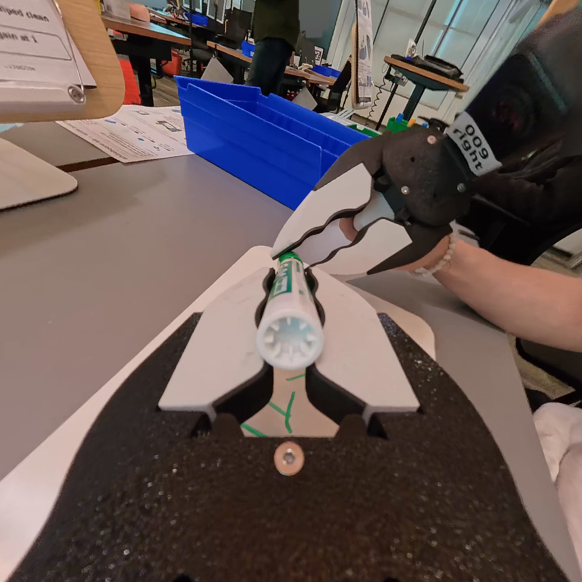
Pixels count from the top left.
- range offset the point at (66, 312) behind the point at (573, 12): 9.2 cm
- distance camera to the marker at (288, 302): 7.0 cm
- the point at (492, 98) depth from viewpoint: 12.3 cm
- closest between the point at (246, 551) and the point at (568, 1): The point at (246, 551)
